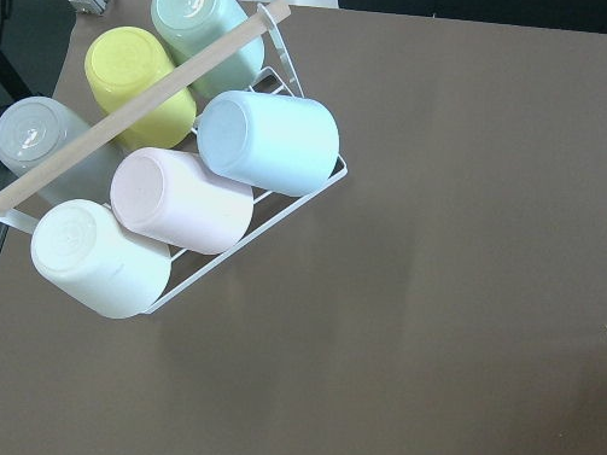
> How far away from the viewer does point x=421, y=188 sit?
50 cm
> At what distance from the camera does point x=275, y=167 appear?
38 cm
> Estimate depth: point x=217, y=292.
50 cm
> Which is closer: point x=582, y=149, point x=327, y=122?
point x=327, y=122
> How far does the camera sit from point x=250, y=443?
47 cm
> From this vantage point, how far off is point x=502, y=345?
46 cm
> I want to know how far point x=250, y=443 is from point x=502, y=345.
22 cm
